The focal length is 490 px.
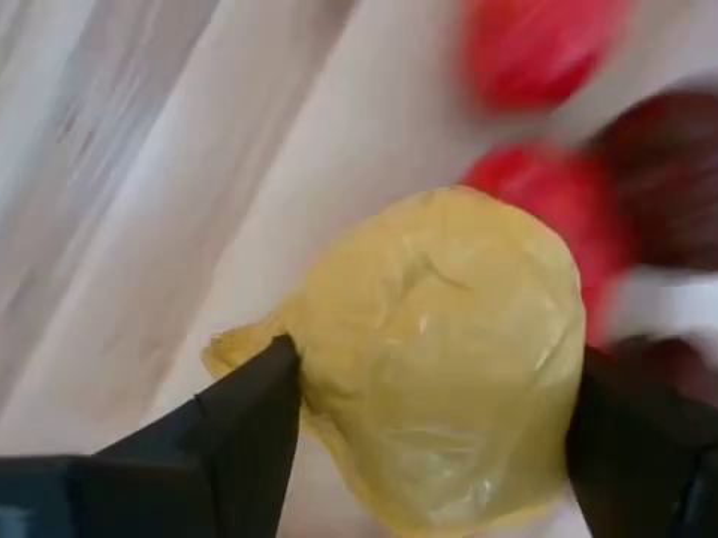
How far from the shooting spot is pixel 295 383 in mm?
95

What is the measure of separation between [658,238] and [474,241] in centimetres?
11.2

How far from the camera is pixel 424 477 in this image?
0.282 ft

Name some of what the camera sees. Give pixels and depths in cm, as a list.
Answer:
- pale yellow fruit (440,351): 8.3 cm

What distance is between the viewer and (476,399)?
0.273ft

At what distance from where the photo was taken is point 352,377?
8.7cm

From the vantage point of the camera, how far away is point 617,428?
7.4 centimetres

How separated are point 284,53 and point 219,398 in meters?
0.151

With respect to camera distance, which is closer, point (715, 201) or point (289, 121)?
point (715, 201)

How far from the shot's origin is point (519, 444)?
0.277 ft

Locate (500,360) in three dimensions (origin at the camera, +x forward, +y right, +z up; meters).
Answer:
(0.083, 0.025, -0.016)

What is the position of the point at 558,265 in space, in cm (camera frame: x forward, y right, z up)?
(8.9, 3.7, 0.1)

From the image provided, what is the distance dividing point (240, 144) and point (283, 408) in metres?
0.125

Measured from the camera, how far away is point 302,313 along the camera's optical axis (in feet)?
0.328

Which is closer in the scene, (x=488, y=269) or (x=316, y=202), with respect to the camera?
(x=488, y=269)

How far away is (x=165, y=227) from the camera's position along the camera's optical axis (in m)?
0.182

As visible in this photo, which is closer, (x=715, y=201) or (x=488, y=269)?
(x=488, y=269)

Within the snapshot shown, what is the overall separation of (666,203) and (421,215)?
0.114 meters
